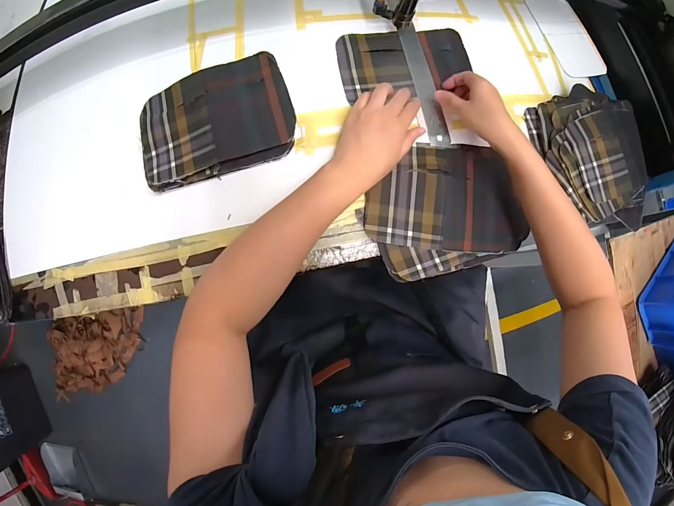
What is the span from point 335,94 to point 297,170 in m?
0.116

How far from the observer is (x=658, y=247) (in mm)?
495

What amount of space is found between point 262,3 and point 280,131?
240mm

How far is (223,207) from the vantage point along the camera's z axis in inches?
15.90

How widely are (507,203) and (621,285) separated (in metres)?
0.326

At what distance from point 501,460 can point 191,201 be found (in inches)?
16.66

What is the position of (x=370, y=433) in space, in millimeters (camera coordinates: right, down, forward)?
(26, 165, 287)

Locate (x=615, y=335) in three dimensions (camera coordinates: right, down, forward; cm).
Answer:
(29.1, 9.7, 27.4)

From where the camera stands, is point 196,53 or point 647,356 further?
point 647,356

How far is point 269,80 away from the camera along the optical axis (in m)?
0.397

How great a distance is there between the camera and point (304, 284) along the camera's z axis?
2.242 feet

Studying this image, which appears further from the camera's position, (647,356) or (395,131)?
(647,356)

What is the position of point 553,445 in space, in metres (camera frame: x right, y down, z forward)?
(0.170, 0.164, 0.212)

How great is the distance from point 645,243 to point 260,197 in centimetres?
71.0

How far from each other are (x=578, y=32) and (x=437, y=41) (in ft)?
1.111

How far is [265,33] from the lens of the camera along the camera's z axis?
42.1cm

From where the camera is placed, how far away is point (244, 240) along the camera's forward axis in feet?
1.160

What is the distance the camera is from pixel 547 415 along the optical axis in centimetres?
24.8

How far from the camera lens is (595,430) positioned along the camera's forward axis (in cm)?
19.4

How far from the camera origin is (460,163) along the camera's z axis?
42.0cm
